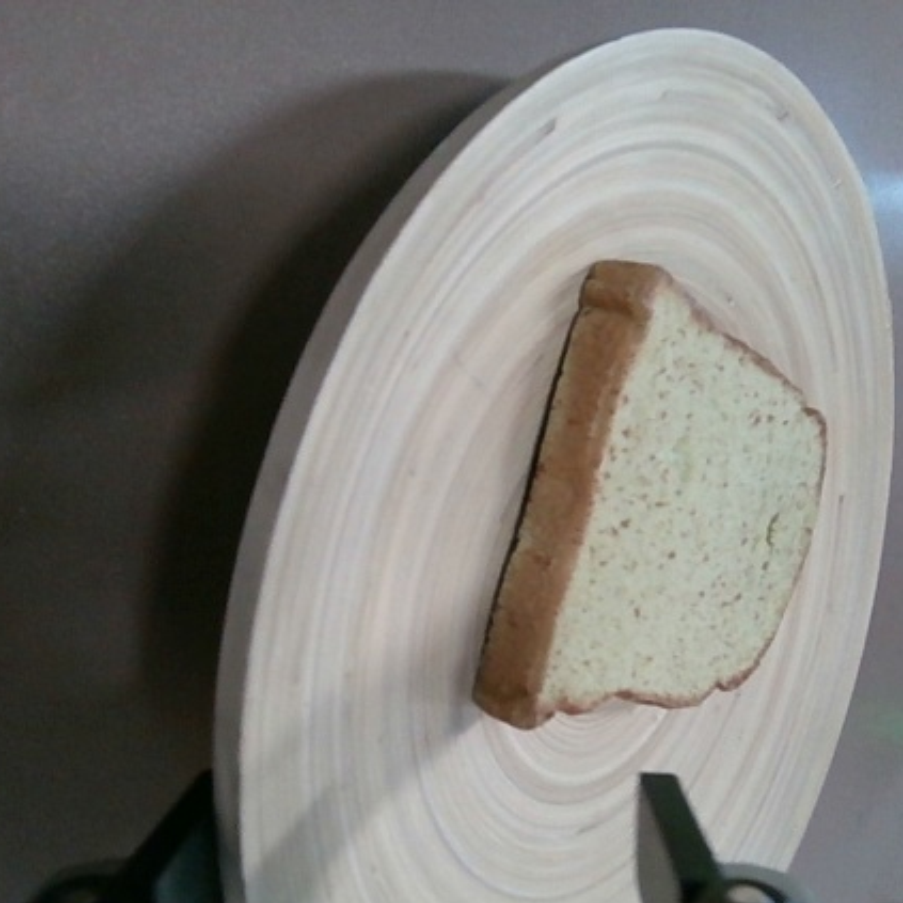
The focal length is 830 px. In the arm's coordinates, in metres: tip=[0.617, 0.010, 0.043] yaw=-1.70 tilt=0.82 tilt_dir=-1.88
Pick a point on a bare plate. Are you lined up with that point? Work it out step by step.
Bare plate: at (430, 854)
Going straight down, the gripper lands at: (373, 796)
Offset right in the image: about 0.020 m
Offset up in the image: about -0.028 m
Image right, in the arm's axes = (cos(yaw), sin(yaw)) = (cos(-1.70), sin(-1.70)) = (-0.129, -0.992)
Image up, in the arm's axes = (-sin(yaw), cos(yaw)) = (0.992, -0.129)
Move = offset right * image right + offset up * image up = 0.020 * (-0.129, -0.992) + (-0.028) * (0.992, -0.129) = (-0.030, -0.016) m
Goal = tip + move = (0.617, 0.010) + (-0.030, -0.016) = (0.587, -0.006) m
Distance to move = sqrt((-0.030)^2 + (-0.016)^2) = 0.034 m
Lined up (within 0.02 m)? 0.034 >= 0.02, so no
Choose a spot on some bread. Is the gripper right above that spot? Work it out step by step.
Bread: at (671, 500)
Going straight down, the gripper lands at: (373, 796)
Offset right in the image: about 0.099 m
Offset up in the image: about 0.050 m
Image right, in the arm's axes = (cos(yaw), sin(yaw)) = (cos(-1.70), sin(-1.70)) = (-0.129, -0.992)
Image up, in the arm's axes = (-sin(yaw), cos(yaw)) = (0.992, -0.129)
Move = offset right * image right + offset up * image up = 0.099 * (-0.129, -0.992) + 0.050 * (0.992, -0.129) = (0.037, -0.105) m
Goal = tip + move = (0.617, 0.010) + (0.037, -0.105) = (0.654, -0.095) m
Distance to move = sqrt(0.037^2 + (-0.105)^2) = 0.111 m
Lined up (within 0.02 m)? 0.111 >= 0.02, so no
